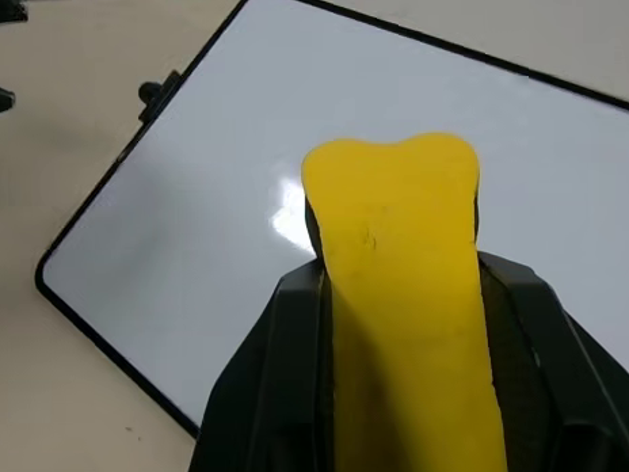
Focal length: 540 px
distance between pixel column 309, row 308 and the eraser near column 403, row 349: 0.018 meters
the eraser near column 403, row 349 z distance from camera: 0.087 meters
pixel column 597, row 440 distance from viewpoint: 0.060 meters
